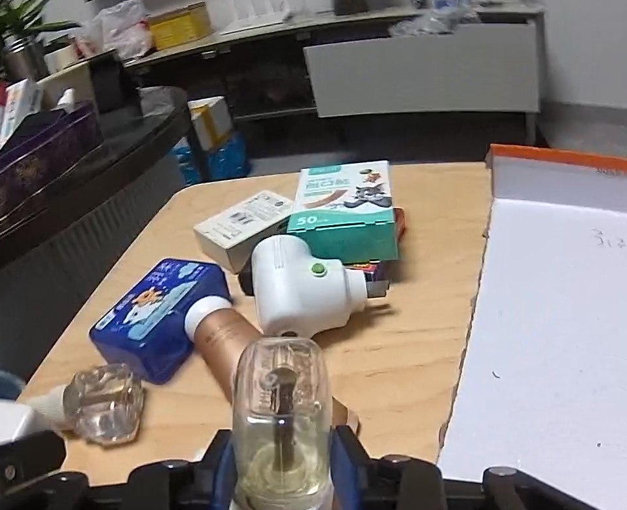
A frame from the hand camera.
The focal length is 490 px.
[request] what is distance of point (82, 241) to the camera
(in centimeters) No need to be exact.
[reply] 55 cm
[request] How far back from the lens is point (209, 491)? (in centimeters) No need to be exact.
[reply] 9 cm
[request] Estimate the distance between the camera and point (356, 103). (in centimeters) No need to be exact.
[reply] 130 cm
[request] I want to know how far point (534, 294) is from the camera. (in centimeters) No need to be exact.
[reply] 29 cm
[request] Measure the straight-line distance from point (534, 294) to point (626, 283). (in centimeters) No need to be exact.
[reply] 7 cm
[request] Would point (123, 134) be more than 100 cm from the camera in this shot?
[reply] No
[request] distance from camera to point (519, 264)? (in centimeters) No need to be exact.
[reply] 32 cm
